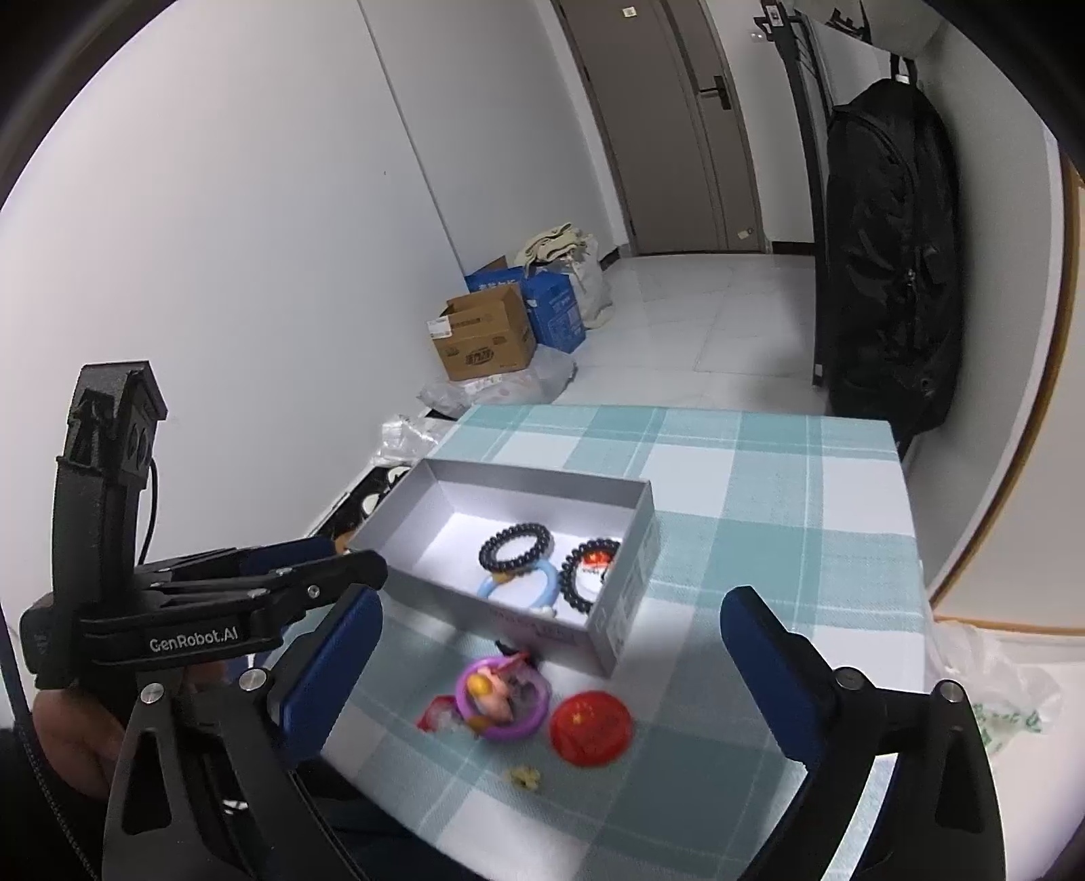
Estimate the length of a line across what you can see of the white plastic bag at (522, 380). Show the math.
Real span: about 45.5 cm
Edge pixels: (437, 410), (575, 363)
Span in the image = sqrt((575 - 437)^2 + (410 - 363)^2) = 146 px
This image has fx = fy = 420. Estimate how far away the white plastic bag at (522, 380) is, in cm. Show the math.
Depth = focal length * real span / span in the image = 420 * 45.5 / 146 = 130.9 cm
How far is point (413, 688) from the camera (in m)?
0.230
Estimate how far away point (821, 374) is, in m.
0.923
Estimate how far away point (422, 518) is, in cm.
31.9
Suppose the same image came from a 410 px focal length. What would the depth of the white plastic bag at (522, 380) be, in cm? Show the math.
Depth = focal length * real span / span in the image = 410 * 45.5 / 146 = 127.8 cm
